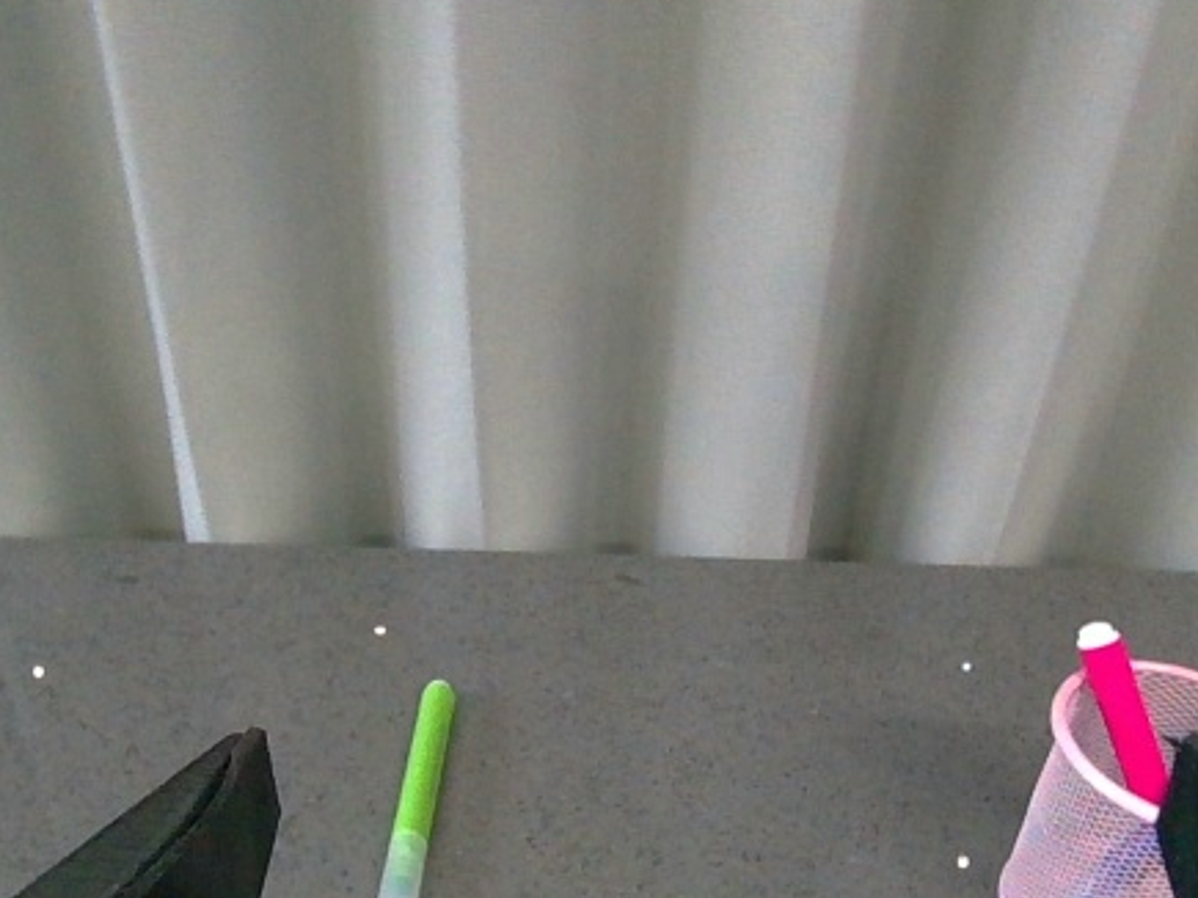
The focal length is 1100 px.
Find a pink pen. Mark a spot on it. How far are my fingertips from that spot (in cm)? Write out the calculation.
Where the fingertips would meet: pixel (703, 778), depth ~ 10.2 cm
Pink pen: pixel (1100, 643), depth ~ 35.7 cm
Forward = object depth - fingertip depth = 35.7 - 10.2 = 25.5 cm
Right of the fingertips ~ 15.2 cm
Down from the fingertips ~ 1.0 cm
Straight-line distance = sqrt(forward**2 + right**2 + down**2) = sqrt(25.5**2 + 15.2**2 + 1.0**2) = 29.7 cm
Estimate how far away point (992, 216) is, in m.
0.55
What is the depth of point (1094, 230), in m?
0.54
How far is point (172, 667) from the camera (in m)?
0.54
